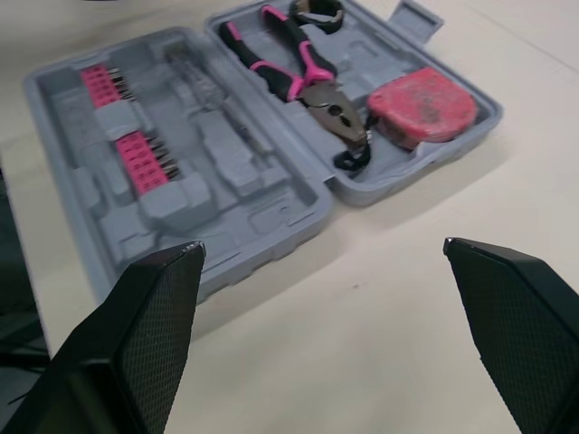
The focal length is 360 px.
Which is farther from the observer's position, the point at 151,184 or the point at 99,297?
the point at 151,184

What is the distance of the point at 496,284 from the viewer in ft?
0.254

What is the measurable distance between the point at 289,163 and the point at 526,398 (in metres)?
0.155

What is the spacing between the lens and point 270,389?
149 millimetres

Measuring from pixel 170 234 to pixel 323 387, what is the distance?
0.103m

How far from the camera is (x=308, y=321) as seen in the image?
166 mm

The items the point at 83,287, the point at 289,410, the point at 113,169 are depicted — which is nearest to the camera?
the point at 289,410

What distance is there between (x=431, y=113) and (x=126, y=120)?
0.184 meters

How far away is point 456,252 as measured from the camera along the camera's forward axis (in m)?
0.097

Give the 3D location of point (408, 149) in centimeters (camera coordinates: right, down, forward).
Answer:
(7.2, -4.1, 21.8)

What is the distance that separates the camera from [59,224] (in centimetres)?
19.5

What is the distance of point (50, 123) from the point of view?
21.6 centimetres

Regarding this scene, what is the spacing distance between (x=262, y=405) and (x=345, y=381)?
3.6 cm

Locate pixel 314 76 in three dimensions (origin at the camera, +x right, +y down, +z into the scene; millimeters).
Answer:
(16, -93, 237)

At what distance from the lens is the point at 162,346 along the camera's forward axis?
0.069 m

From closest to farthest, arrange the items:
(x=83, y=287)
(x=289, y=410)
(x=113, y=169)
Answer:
(x=289, y=410) < (x=83, y=287) < (x=113, y=169)

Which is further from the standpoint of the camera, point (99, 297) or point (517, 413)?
point (99, 297)

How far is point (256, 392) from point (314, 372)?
0.026m

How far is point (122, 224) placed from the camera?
185 millimetres

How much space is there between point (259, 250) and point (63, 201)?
10.7cm

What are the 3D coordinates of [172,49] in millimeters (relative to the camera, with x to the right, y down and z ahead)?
(-88, -125, 265)

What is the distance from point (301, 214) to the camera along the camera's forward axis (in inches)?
7.09

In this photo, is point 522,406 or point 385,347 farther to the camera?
point 385,347
